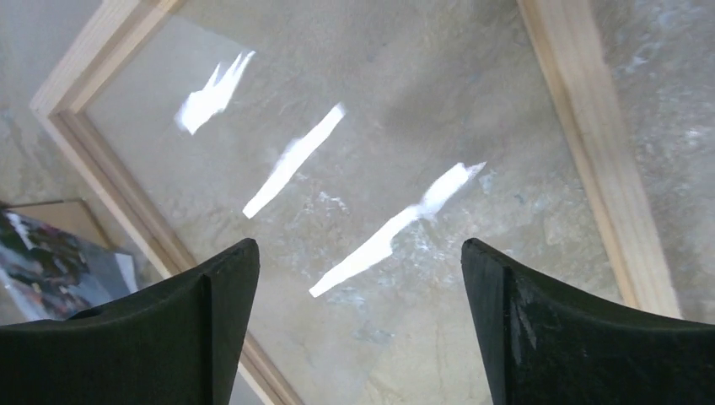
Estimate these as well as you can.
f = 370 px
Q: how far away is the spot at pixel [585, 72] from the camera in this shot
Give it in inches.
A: The depth is 5.8 inches.
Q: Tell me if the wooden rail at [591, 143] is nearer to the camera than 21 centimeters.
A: Yes
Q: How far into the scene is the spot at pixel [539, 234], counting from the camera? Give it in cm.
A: Maybe 18.8 centimeters.
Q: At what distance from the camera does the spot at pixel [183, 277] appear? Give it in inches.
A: The spot at pixel [183, 277] sits about 4.0 inches away.
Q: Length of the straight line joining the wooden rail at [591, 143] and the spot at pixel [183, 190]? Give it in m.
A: That's roughly 0.264 meters.
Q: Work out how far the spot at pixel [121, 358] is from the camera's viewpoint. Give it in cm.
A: Estimated at 6.5 centimeters.
